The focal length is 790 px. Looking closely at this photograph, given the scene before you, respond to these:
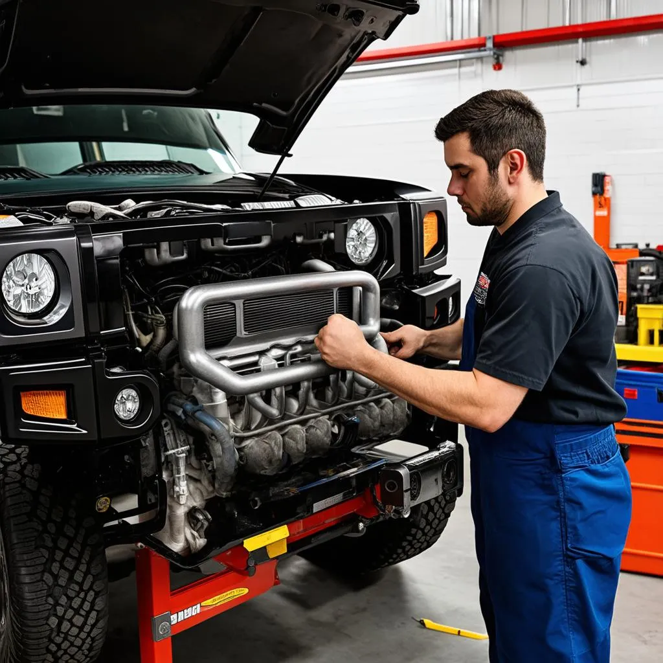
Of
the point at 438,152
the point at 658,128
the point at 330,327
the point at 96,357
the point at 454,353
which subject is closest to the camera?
the point at 96,357

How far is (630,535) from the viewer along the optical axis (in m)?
3.41

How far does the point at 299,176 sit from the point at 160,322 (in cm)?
156

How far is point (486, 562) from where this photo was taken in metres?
2.06

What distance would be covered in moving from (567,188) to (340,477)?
5.42 meters

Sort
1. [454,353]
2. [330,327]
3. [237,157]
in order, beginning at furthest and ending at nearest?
[237,157] > [454,353] > [330,327]

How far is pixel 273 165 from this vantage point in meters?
9.05

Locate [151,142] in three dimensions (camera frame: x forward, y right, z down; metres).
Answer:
(3.34, -0.76, -0.79)

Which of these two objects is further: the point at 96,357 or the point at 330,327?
the point at 330,327

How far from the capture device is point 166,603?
7.05ft

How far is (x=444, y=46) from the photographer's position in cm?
726

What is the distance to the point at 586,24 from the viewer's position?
6438 mm

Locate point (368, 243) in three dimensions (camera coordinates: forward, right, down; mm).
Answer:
(2545, 117, -281)

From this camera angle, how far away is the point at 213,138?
12.0 feet

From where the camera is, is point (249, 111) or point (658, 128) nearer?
point (249, 111)

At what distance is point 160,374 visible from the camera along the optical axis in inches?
81.9

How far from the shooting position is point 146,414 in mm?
1871

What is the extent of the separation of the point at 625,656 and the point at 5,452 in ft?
6.98

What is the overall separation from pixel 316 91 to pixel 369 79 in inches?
212

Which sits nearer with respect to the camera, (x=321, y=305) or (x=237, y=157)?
(x=321, y=305)

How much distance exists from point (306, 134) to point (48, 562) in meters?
7.16

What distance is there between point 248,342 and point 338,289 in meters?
0.35

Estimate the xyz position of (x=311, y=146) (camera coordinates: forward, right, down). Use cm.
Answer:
(859, -22, -200)
